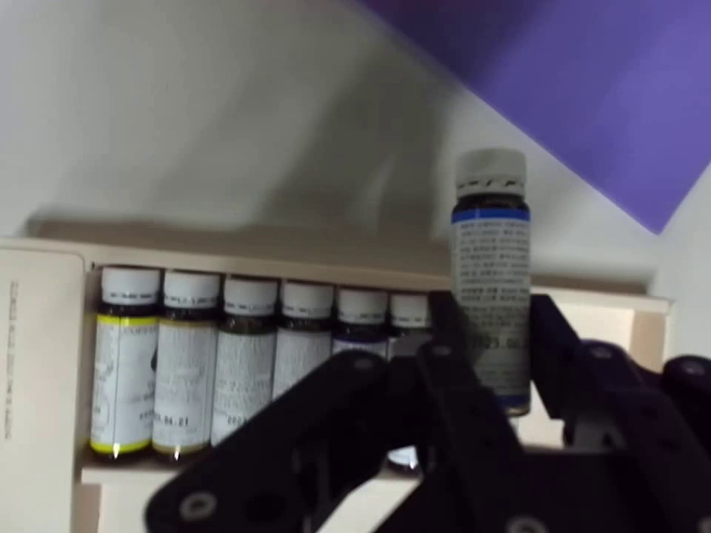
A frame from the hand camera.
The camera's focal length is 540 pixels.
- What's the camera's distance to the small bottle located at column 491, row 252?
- The camera is 0.154 m from the small bottle located at column 491, row 252.
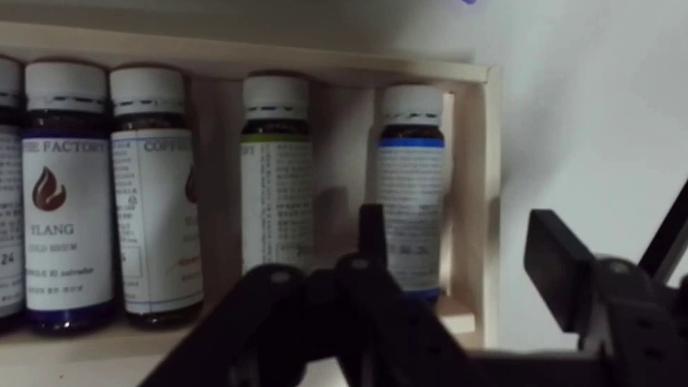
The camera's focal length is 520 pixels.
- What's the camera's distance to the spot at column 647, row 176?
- The camera is 0.229 m from the spot at column 647, row 176.
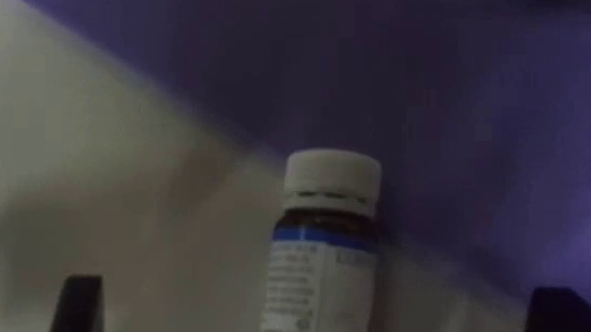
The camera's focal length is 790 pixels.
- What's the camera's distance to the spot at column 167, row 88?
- The camera is 0.200 m from the spot at column 167, row 88.
